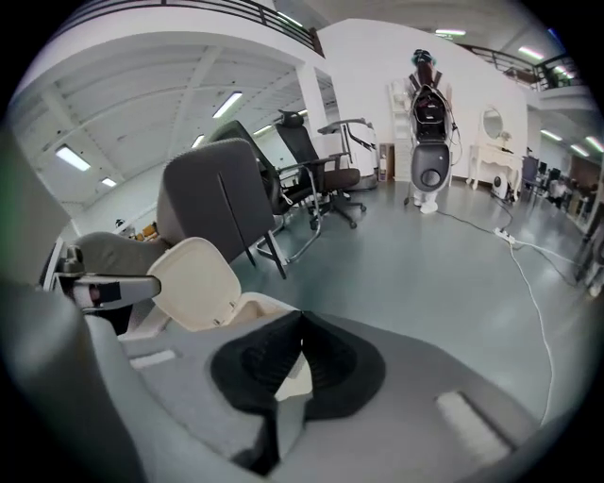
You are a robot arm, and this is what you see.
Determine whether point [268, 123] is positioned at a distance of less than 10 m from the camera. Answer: Yep
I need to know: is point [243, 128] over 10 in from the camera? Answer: Yep
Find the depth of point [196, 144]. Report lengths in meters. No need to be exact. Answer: 3.56 m
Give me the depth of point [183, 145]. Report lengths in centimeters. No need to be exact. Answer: 355 cm
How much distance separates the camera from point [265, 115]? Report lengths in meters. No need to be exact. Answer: 4.13 m
